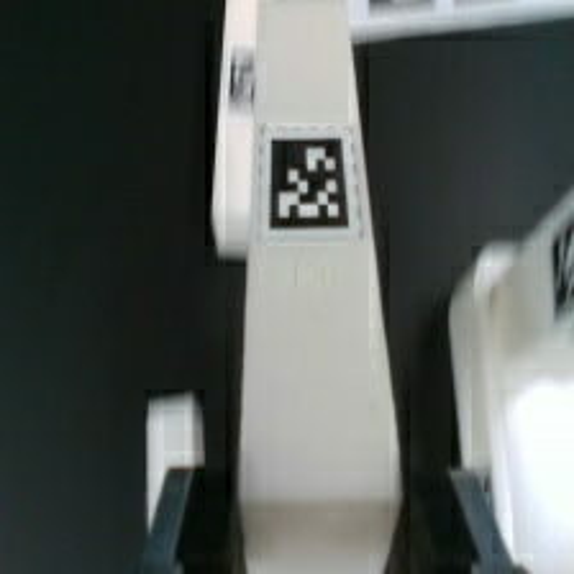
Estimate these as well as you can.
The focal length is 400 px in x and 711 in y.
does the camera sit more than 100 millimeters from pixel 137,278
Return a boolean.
True
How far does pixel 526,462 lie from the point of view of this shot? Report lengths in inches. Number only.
8.6
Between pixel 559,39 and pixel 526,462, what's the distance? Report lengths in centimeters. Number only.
17.3
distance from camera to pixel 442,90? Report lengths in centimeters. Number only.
26.8
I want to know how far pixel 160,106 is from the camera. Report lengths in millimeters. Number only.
257
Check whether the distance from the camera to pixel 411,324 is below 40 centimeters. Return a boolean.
True
